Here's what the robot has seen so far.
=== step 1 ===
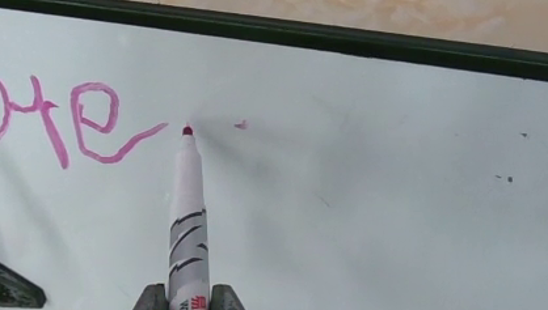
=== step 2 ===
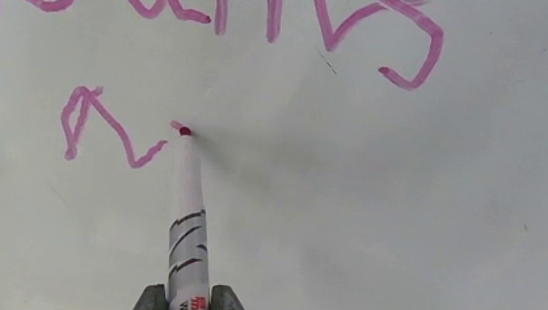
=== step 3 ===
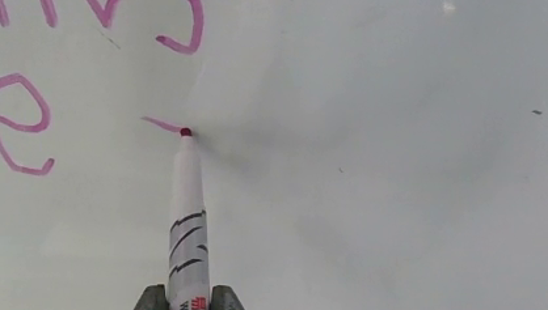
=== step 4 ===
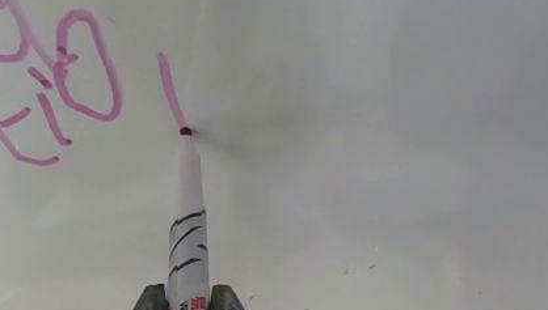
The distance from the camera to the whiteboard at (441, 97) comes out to 0.165 meters.
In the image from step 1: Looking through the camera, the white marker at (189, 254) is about 0.134 meters away.
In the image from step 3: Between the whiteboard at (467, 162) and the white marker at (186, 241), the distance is 0.093 meters.
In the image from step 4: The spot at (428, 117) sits 0.171 meters from the camera.
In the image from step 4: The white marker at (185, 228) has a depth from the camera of 0.140 meters.
